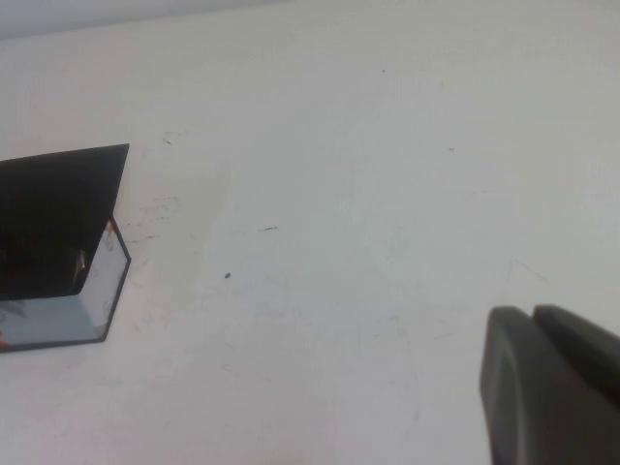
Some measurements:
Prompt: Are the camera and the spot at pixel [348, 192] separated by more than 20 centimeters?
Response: Yes.

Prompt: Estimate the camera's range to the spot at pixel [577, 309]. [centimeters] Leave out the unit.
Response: 29.1

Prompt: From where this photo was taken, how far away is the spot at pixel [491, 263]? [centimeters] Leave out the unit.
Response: 32.5

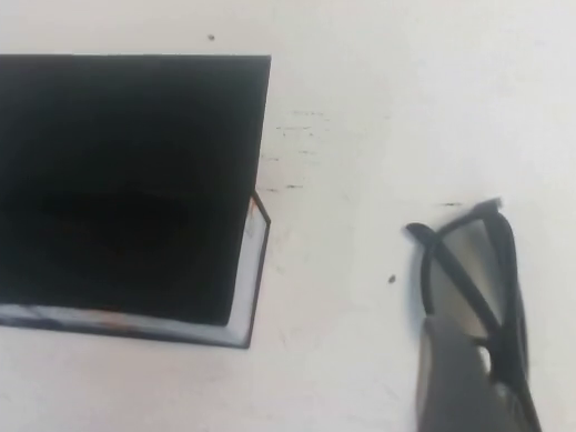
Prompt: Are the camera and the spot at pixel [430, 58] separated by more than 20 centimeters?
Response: Yes.

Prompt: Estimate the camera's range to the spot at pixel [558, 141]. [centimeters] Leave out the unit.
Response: 32.4

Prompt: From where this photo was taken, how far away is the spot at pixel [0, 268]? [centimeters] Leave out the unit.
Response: 31.7

